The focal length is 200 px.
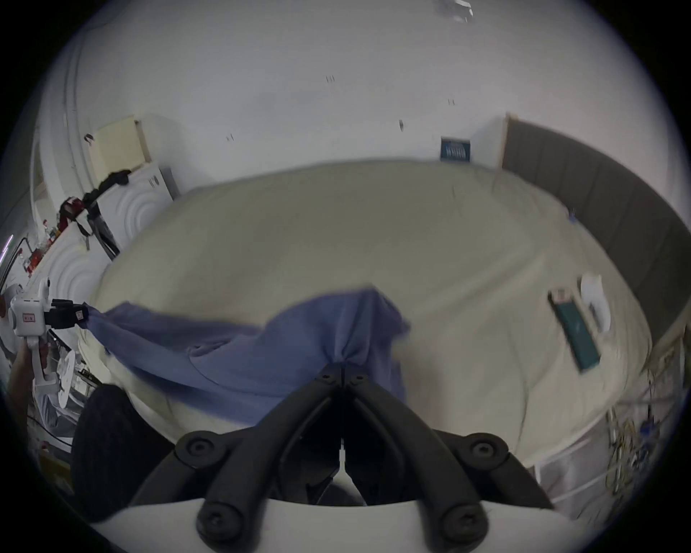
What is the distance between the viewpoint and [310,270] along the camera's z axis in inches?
14.07

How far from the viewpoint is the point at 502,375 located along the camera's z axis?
0.19 meters

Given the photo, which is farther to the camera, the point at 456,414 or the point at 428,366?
the point at 428,366

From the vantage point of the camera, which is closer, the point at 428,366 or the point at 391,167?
the point at 428,366

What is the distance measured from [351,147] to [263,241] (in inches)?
32.48

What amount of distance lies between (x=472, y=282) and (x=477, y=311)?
5.9cm

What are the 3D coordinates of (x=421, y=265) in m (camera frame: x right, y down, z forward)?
(0.131, -0.019, 0.339)

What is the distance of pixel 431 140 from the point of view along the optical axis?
87.2 cm

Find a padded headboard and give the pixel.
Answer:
[597, 194]

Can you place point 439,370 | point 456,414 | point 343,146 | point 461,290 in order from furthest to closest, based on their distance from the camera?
point 343,146 → point 461,290 → point 439,370 → point 456,414

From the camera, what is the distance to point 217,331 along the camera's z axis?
268mm

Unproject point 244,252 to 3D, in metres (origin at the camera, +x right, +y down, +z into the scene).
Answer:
(-0.225, -0.055, 0.420)

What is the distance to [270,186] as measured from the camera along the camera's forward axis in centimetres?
74.4

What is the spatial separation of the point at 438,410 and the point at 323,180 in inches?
29.73

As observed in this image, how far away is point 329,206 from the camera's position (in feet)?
1.74

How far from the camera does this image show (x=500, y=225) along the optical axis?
15.75 inches

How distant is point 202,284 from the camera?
1.190ft

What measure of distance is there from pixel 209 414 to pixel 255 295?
0.674ft
